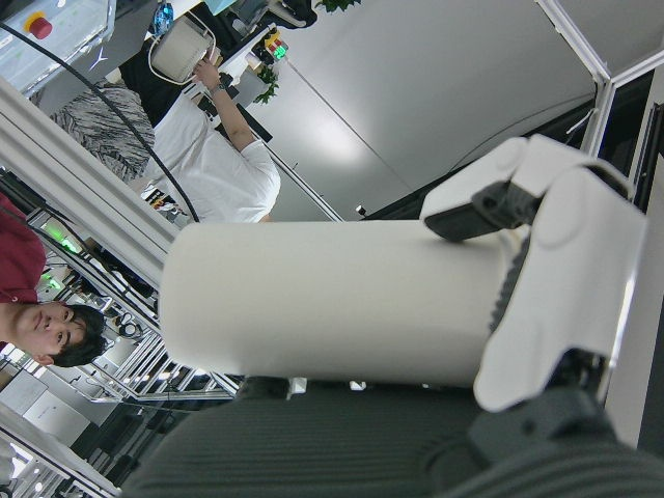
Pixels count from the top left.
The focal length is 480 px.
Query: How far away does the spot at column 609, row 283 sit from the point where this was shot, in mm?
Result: 95
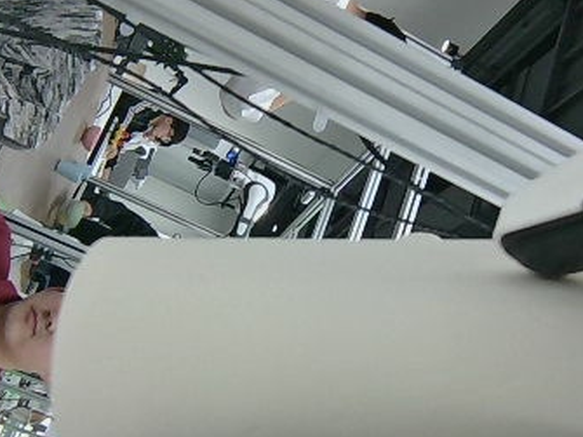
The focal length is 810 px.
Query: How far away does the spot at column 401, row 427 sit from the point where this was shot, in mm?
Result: 133
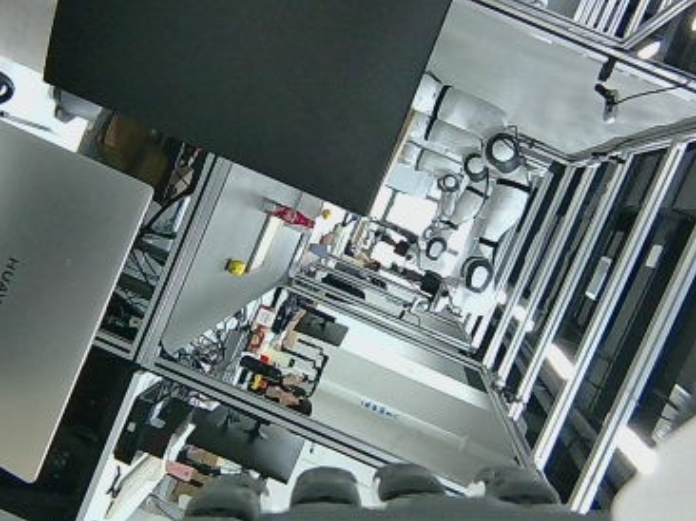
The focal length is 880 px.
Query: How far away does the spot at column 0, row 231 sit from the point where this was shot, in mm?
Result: 830
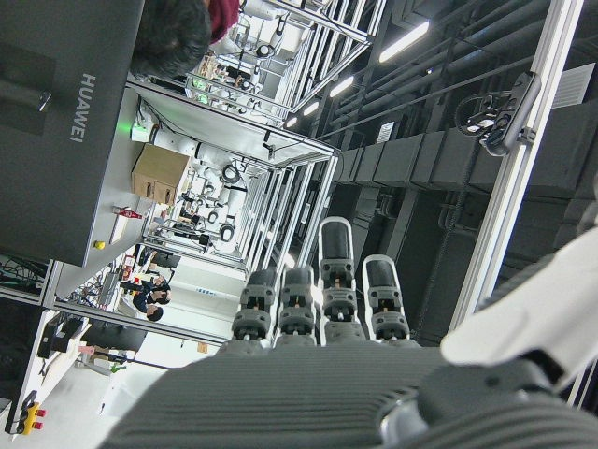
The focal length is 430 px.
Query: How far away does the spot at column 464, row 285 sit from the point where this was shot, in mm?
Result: 699
